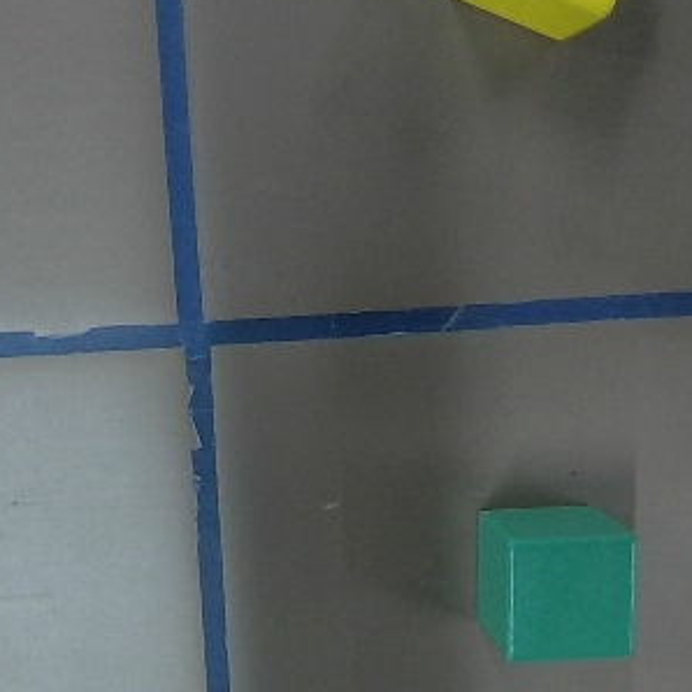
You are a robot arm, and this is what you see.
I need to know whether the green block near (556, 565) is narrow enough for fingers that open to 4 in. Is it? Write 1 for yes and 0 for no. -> 1
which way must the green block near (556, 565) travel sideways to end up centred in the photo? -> left
